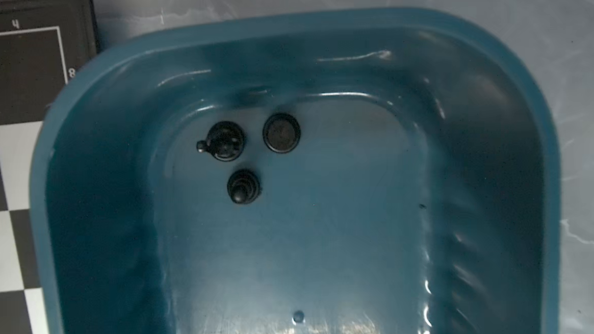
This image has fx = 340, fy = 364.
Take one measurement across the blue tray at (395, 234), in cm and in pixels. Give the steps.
Real size ≈ 16.5 cm
Edges: (36, 249), (558, 247)
Apparent size = sqrt((558 - 36)^2 + (249 - 247)^2) = 522 px
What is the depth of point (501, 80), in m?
0.105
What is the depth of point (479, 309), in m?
0.145
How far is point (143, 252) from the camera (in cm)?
15.8
